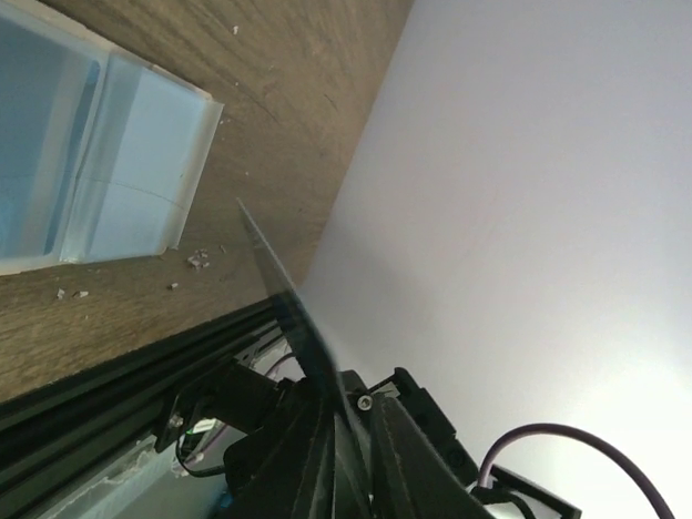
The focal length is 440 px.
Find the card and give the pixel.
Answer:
(281, 287)

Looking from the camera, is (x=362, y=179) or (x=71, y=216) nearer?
(x=71, y=216)

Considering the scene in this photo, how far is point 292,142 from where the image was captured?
0.431 metres

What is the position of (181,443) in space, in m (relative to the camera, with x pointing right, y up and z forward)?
(-0.170, -0.190, 0.446)

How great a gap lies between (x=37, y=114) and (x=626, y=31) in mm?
811

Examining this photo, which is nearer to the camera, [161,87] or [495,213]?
[161,87]

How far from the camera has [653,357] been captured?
0.679 meters

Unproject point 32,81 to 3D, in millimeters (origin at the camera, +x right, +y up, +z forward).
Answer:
(-113, 64, 156)

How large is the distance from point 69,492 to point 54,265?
0.188 m

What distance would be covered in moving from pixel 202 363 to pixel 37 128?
1.002 ft

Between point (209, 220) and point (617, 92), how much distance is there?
0.675 meters

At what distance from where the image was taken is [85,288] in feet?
0.772

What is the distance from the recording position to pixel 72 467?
0.940ft

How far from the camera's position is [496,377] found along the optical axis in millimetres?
725

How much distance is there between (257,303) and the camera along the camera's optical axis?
54.0 centimetres

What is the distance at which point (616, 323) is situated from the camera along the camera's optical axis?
688 mm

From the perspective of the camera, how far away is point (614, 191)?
2.240 feet

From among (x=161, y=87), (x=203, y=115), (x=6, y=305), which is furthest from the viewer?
(x=203, y=115)
